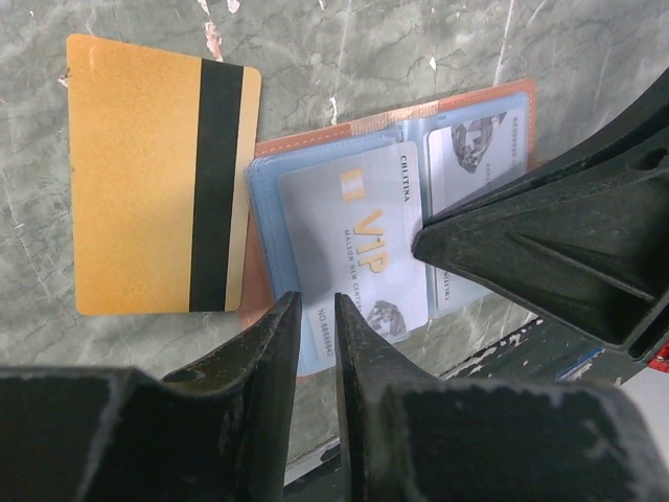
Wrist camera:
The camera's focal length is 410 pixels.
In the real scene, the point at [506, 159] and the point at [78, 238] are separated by 7 in, point to point.
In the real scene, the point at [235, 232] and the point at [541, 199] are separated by 4 in, point to point.
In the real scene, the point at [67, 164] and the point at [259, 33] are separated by 3 in, point to point.
